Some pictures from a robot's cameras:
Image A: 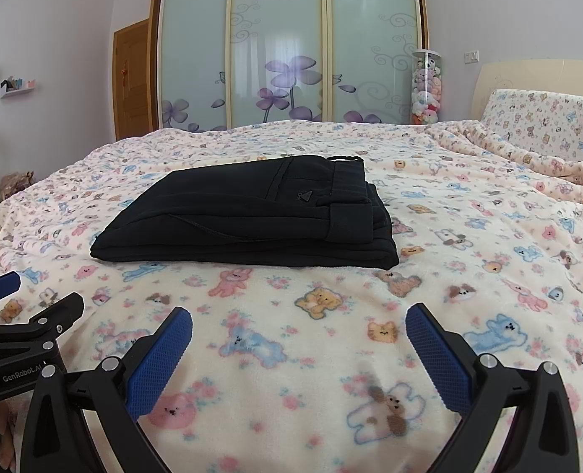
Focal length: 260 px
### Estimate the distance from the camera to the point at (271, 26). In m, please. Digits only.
1.659

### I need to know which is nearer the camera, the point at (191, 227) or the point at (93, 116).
point at (191, 227)

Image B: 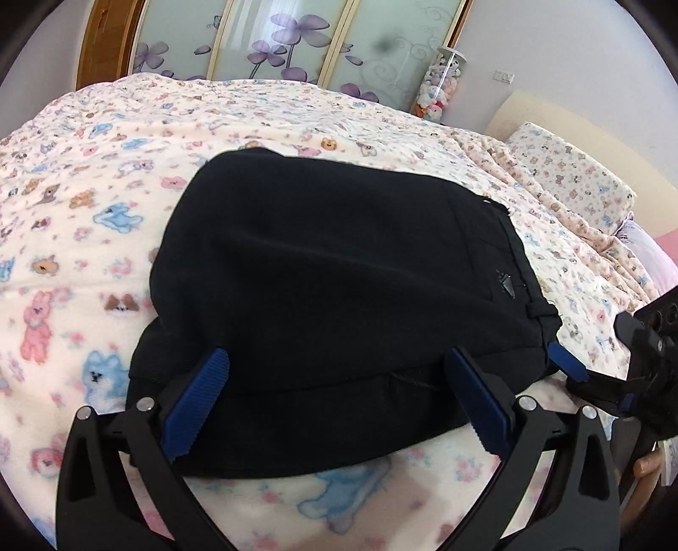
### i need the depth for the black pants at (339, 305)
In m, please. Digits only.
0.119

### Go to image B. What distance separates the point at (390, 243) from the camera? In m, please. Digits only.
0.165

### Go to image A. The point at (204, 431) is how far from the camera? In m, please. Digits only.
0.091

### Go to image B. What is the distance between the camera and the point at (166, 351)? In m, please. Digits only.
0.089

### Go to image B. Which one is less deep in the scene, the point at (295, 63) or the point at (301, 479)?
point at (301, 479)

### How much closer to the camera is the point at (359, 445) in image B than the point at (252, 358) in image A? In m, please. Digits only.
0.044

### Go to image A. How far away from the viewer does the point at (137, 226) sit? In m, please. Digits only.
0.244

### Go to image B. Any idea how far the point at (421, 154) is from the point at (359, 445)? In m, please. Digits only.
0.615

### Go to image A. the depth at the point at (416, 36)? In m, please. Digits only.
1.579

